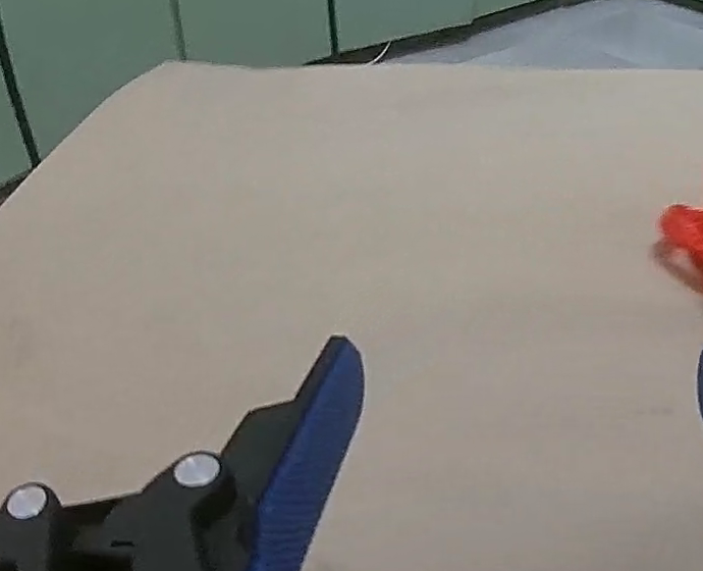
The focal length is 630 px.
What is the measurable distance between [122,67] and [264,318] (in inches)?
52.99

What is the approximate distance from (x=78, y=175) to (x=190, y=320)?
17.8 centimetres

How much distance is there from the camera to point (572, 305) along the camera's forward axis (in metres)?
0.239

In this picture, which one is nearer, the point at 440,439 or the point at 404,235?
the point at 440,439

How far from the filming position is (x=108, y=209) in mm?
341

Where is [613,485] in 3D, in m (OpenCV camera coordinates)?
(0.078, 0.065, 0.178)

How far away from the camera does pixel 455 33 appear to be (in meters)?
1.886

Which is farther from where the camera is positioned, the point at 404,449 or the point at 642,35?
the point at 642,35

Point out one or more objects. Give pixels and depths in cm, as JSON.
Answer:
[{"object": "beige-covered table", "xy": [325, 241], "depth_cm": 29.4}]

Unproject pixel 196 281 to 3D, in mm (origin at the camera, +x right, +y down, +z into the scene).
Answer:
(-72, 0, 284)

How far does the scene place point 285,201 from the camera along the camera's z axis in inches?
12.73

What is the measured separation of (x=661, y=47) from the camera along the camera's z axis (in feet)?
5.511

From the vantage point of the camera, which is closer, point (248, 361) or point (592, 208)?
point (248, 361)

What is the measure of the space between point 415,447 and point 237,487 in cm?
12.9

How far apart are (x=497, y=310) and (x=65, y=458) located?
18.1cm

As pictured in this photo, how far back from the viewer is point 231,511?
7.9 cm

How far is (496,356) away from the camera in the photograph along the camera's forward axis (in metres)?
0.227

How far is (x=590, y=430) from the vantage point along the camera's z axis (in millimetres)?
195
